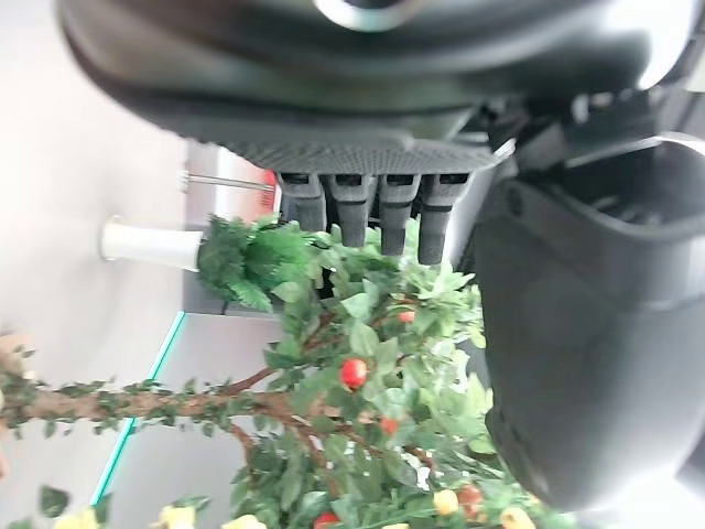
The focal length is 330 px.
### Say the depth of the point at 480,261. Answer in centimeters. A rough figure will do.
8 centimeters

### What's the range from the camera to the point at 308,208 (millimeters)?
150 millimeters

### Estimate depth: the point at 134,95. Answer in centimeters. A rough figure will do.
5 centimeters

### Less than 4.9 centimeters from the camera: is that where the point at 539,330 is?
no

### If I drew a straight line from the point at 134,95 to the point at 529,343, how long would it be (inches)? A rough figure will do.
3 inches

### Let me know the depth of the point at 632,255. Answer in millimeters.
54 millimeters

